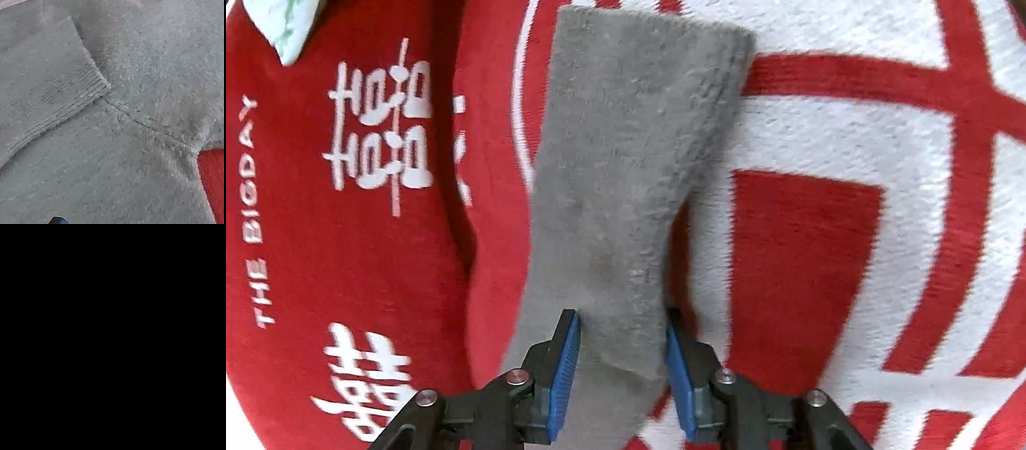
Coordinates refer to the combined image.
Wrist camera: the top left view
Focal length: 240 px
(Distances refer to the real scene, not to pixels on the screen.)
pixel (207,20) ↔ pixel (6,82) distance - 17 cm
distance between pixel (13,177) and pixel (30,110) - 5 cm
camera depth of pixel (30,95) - 17 cm
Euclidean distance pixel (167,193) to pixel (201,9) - 15 cm
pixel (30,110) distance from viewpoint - 17 cm
